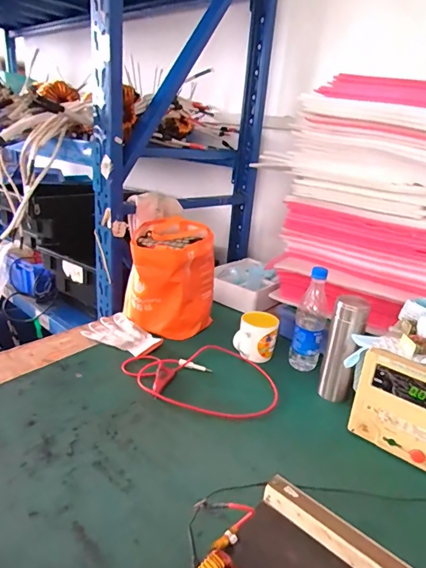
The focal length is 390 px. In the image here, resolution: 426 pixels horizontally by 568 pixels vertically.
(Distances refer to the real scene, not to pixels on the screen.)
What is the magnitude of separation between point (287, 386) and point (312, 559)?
13.93 inches

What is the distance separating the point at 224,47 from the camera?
49.52 inches

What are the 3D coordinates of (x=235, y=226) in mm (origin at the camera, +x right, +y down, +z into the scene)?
(85, -214, 1453)

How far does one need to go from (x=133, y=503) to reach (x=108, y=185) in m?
0.699

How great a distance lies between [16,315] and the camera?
6.149 feet

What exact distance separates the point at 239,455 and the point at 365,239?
586 millimetres

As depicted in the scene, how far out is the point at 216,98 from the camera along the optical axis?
1.427 m

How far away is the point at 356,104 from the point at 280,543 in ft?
2.722

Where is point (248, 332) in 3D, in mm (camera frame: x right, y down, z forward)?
(75, 104, 824)

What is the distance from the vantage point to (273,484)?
1.723 feet

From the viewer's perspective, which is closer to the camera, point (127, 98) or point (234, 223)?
point (127, 98)

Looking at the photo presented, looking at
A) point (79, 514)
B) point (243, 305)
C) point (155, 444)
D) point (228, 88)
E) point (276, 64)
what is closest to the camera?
point (79, 514)

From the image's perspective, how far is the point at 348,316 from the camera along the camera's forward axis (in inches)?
27.66

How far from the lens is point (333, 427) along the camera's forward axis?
69.2 cm

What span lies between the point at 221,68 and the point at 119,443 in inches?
48.51

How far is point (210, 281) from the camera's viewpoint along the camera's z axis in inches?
38.10

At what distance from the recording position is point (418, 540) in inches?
19.90

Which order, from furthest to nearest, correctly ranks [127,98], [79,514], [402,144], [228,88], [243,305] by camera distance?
[228,88] > [243,305] > [127,98] > [402,144] > [79,514]

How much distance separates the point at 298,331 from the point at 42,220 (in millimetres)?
1038

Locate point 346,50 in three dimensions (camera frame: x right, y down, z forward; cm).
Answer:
(41.1, -71.6, 118.4)

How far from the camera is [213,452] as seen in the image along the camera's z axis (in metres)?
0.609
